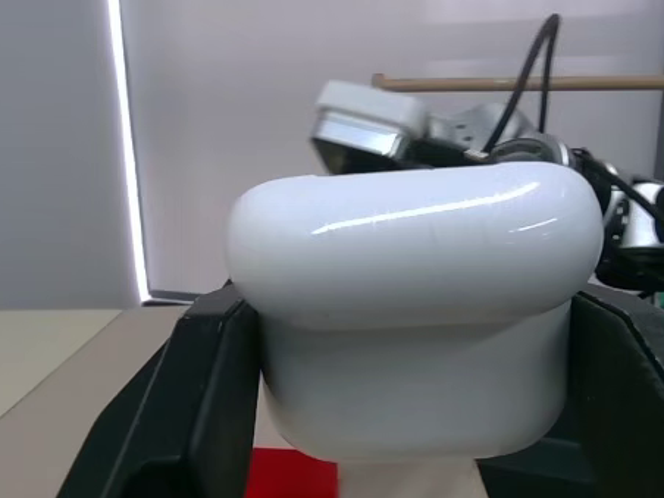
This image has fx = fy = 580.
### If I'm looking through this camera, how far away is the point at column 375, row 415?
9 centimeters

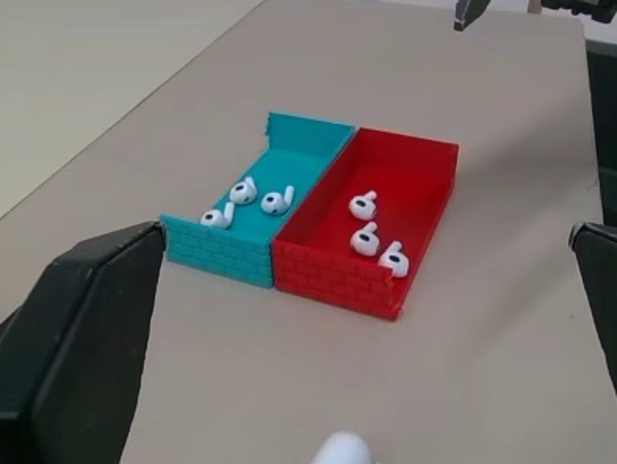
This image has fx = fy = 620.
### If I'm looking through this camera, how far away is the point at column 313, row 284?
32 centimeters

